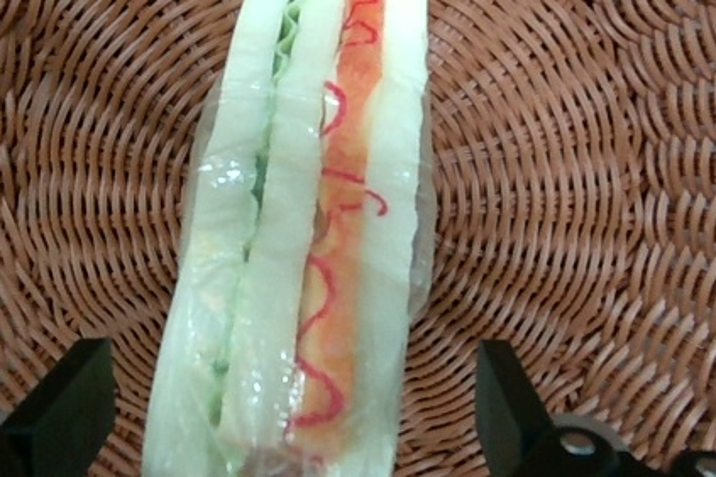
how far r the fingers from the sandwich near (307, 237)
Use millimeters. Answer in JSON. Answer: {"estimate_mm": 45}
